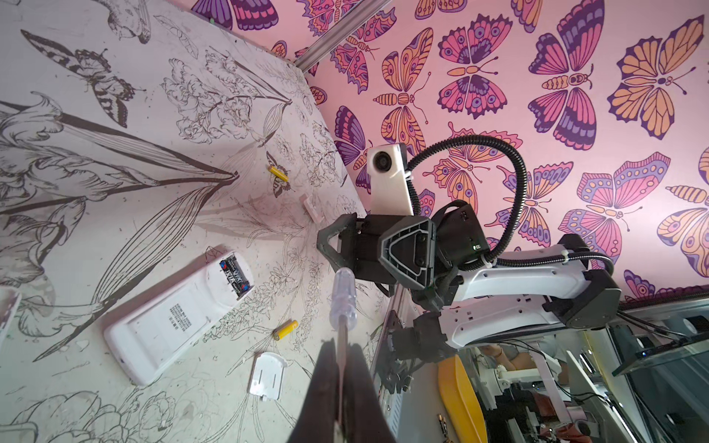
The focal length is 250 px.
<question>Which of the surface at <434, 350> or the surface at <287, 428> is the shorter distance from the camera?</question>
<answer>The surface at <287, 428>.</answer>
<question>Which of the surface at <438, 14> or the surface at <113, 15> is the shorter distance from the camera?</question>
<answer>The surface at <113, 15>.</answer>
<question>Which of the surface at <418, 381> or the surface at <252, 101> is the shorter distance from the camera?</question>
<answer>The surface at <252, 101>.</answer>
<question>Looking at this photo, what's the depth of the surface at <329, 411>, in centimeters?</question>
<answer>6.3 cm.</answer>
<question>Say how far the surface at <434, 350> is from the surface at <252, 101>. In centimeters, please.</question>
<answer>60.1 cm.</answer>
